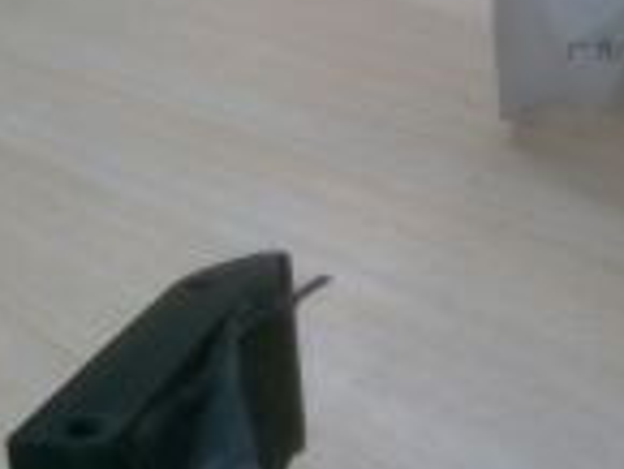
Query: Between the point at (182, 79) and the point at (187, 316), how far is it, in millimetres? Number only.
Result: 162
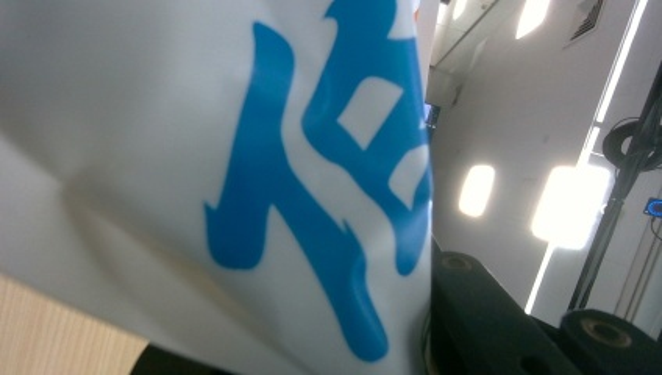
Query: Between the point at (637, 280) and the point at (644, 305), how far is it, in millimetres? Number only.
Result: 107
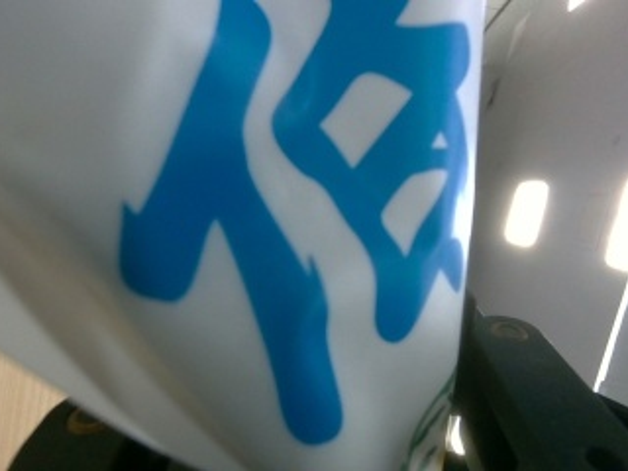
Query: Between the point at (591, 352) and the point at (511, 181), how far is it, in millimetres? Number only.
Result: 1003
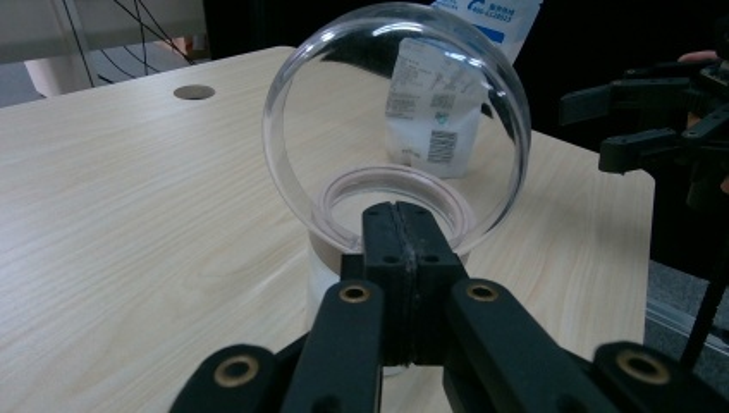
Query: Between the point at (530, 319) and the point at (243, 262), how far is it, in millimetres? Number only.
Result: 224
